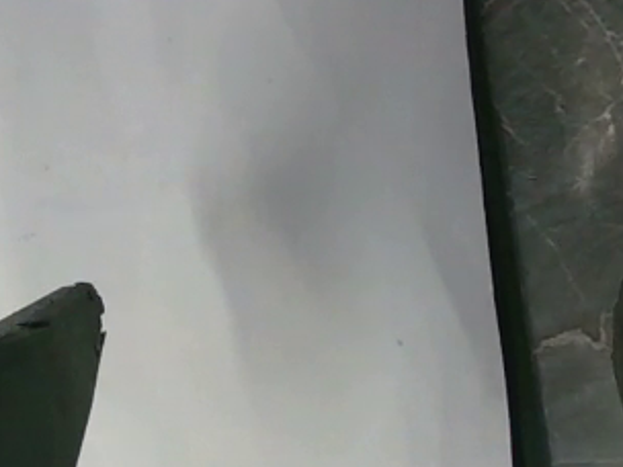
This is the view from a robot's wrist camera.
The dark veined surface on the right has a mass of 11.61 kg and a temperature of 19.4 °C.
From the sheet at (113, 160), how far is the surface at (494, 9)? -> roughly 84 mm
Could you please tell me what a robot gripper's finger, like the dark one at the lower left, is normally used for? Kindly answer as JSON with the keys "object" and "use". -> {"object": "gripper finger", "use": "grasping and holding objects"}
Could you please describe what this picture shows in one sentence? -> A plain, pale grey-white surface with soft shadows and a few tiny specks fills most of the view, with a dark, marble-like veined surface along the right and a dark gripper finger at the lower left.
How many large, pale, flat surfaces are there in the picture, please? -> There is one large, pale, flat surface.
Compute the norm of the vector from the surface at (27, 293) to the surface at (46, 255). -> roughly 11 mm
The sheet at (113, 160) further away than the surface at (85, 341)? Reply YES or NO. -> YES
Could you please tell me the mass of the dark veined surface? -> It is 11.61 kg.
